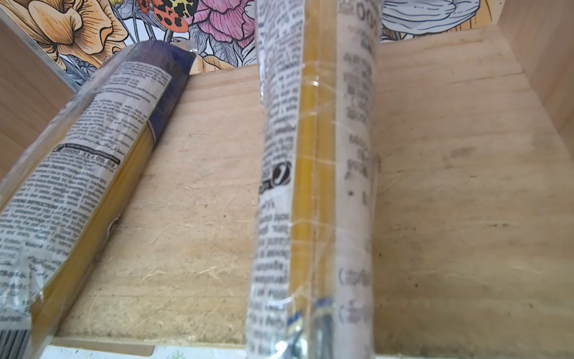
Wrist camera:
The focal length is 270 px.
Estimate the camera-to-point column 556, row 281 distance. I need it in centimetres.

Approximately 9.4 centimeters

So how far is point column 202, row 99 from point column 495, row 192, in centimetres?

Approximately 21.0 centimeters

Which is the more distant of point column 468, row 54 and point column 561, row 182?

Point column 468, row 54

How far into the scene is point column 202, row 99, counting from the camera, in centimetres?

Approximately 22.9 centimeters

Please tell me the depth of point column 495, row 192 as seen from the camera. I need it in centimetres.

Approximately 12.1 centimeters

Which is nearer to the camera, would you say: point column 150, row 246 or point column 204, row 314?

Point column 204, row 314

